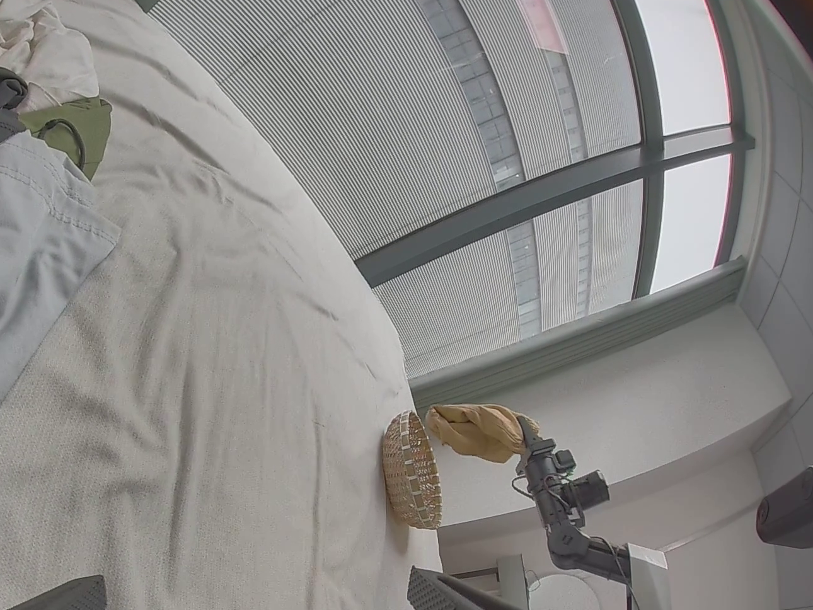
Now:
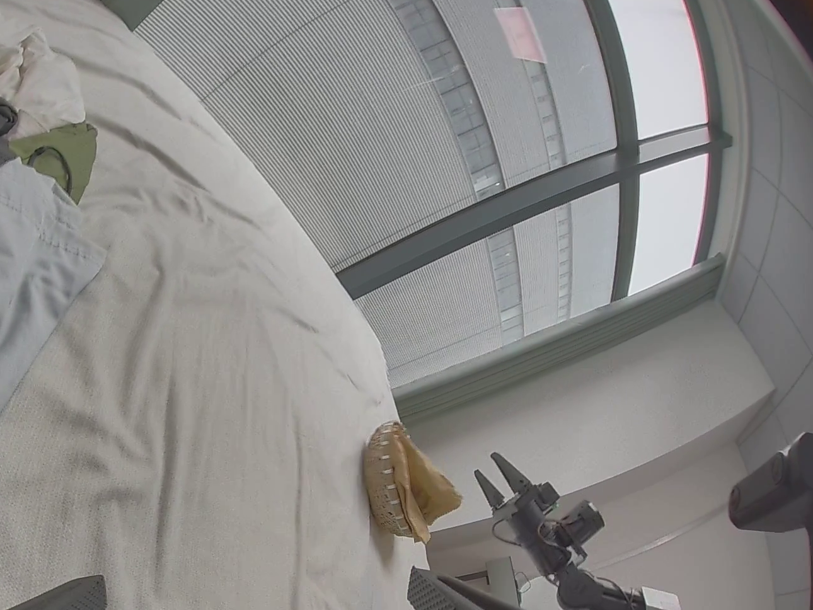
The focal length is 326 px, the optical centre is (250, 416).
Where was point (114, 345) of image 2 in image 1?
[128, 327]
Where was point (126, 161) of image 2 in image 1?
[142, 139]
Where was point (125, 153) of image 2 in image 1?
[140, 130]
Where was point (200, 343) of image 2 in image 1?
[218, 328]
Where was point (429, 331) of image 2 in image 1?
[446, 323]
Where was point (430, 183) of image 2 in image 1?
[450, 171]
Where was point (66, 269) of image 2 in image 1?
[77, 246]
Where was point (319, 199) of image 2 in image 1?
[337, 185]
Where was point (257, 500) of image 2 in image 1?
[274, 492]
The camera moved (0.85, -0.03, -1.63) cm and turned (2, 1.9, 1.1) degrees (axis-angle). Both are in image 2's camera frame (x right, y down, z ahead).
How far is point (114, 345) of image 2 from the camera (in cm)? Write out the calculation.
In image 1: (128, 327)
Lens distortion: too large to triangulate
Depth by eye ≈ 27.2 cm
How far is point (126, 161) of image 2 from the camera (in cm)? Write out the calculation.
In image 1: (142, 139)
Lens distortion: too large to triangulate
Depth by eye ≈ 35.9 cm
